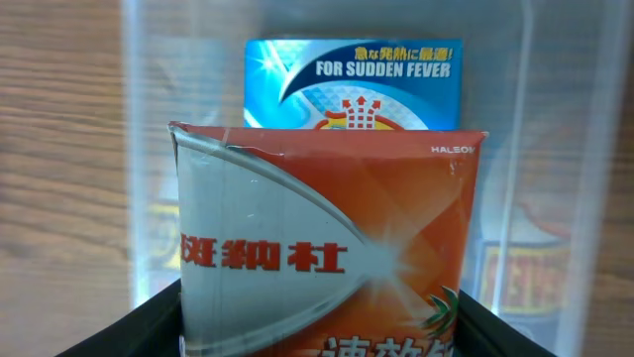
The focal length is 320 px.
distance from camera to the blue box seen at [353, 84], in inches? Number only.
6.1
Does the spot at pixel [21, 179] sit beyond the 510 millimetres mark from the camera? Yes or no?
No.
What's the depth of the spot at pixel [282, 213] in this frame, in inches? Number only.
2.5
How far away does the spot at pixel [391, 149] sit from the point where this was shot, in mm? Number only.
64
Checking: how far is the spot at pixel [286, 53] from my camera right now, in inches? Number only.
6.1
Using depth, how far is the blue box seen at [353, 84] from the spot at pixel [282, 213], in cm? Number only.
10.8
